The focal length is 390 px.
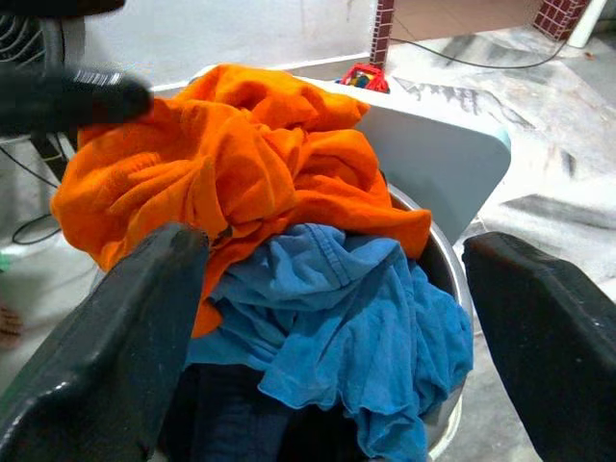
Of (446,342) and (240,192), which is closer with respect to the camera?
(240,192)

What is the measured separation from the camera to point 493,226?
105.8 centimetres

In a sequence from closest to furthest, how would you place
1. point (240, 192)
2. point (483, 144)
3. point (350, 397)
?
1. point (240, 192)
2. point (350, 397)
3. point (483, 144)

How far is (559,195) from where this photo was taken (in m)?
1.122

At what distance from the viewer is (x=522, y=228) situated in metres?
1.052

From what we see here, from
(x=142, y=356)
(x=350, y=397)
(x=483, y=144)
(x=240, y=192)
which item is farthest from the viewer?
(x=483, y=144)

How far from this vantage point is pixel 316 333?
259mm

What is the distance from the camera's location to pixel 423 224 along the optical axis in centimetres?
31.0

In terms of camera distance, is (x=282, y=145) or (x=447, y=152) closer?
(x=282, y=145)

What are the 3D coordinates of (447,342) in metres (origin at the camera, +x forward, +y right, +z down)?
(0.284, 0.102, 0.082)

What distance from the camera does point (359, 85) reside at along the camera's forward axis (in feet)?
4.151

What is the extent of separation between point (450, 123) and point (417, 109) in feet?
0.114

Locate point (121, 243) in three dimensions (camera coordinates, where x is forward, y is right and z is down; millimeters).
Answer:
(234, -111, 8)

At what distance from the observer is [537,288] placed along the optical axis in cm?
7.2

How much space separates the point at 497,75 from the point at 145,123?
5.215 ft

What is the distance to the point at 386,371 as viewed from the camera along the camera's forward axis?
25.2 centimetres

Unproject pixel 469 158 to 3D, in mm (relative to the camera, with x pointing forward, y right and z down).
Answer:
(385, 160, -70)

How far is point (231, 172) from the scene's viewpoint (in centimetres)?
21.0

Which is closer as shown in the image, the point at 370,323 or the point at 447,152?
the point at 370,323

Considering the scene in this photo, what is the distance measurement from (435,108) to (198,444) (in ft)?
1.136

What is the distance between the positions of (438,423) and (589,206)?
1105 mm

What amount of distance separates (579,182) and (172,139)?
128.2 cm

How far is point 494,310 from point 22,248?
4.103 ft
